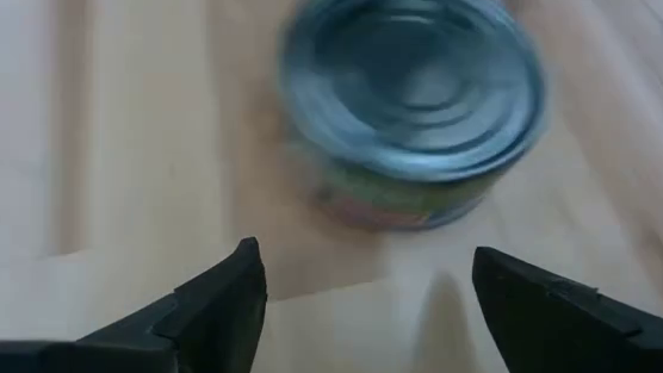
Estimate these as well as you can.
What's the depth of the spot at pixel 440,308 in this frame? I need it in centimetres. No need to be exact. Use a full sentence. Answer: The spot at pixel 440,308 lies at roughly 12 centimetres from the camera.
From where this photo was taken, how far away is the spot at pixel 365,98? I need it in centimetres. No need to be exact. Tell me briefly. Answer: The depth of the spot at pixel 365,98 is 11 centimetres.
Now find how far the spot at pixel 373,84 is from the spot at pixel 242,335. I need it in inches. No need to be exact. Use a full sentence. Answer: Measured in 3D, the distance from the spot at pixel 242,335 to the spot at pixel 373,84 is 3 inches.
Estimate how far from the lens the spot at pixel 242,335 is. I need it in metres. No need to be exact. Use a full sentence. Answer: Measured from the camera, the spot at pixel 242,335 is 0.09 metres away.
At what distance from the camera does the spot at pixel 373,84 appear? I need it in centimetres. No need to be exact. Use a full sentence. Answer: In this image, the depth of the spot at pixel 373,84 is roughly 11 centimetres.
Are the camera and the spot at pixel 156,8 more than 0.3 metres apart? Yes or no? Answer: no
